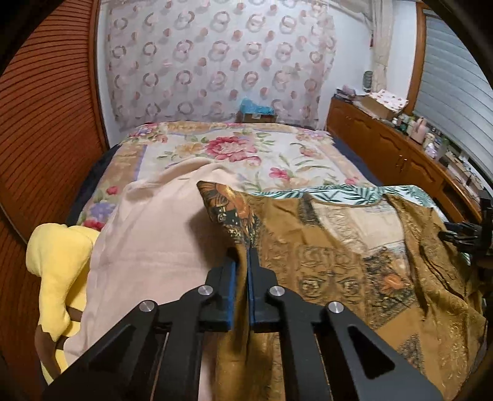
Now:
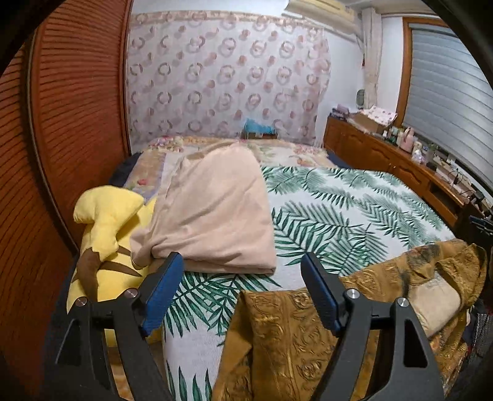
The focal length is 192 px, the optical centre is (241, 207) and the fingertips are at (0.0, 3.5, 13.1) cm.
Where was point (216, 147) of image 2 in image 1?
[175, 175]
